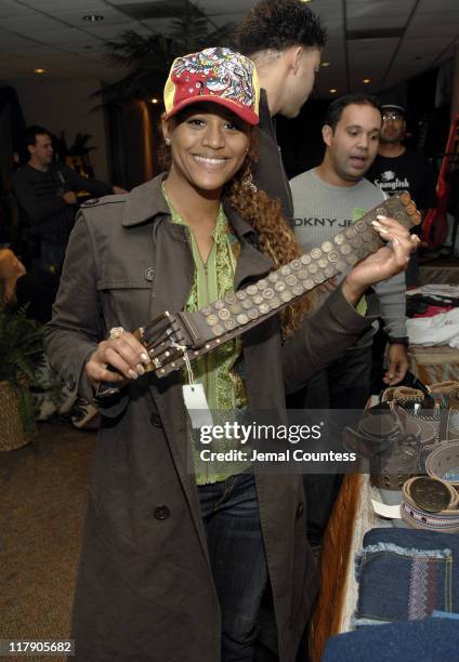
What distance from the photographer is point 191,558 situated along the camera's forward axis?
1.24m

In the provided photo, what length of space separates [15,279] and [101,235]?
3.14 m

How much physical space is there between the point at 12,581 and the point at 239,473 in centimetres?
155

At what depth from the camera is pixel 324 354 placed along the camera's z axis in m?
1.23

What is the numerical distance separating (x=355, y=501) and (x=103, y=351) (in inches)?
29.1

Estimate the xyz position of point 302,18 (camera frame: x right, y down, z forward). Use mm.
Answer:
(223, -952, 1785)

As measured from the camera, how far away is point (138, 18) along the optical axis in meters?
6.24

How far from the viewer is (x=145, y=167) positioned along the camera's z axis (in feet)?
40.5

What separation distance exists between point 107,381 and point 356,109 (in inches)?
75.2

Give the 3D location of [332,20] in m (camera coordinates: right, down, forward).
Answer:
(1.17, -3.51, 6.61)

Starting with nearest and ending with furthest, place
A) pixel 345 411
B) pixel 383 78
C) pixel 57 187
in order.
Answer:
1. pixel 345 411
2. pixel 57 187
3. pixel 383 78

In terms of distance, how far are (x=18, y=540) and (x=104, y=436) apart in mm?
1705

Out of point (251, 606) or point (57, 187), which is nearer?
point (251, 606)

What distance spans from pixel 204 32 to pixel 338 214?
13.4 ft

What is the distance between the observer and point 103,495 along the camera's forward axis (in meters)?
1.22

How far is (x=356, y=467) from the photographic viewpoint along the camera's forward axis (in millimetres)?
1521

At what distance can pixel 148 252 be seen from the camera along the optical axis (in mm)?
1160

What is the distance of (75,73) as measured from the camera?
988cm

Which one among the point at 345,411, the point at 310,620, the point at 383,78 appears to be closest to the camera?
the point at 310,620

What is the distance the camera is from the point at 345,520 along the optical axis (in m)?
1.43

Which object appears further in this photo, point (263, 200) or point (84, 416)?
point (84, 416)

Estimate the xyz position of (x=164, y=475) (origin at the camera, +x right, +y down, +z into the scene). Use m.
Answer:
(-0.13, 0.29, 1.19)

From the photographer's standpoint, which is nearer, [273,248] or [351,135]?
[273,248]
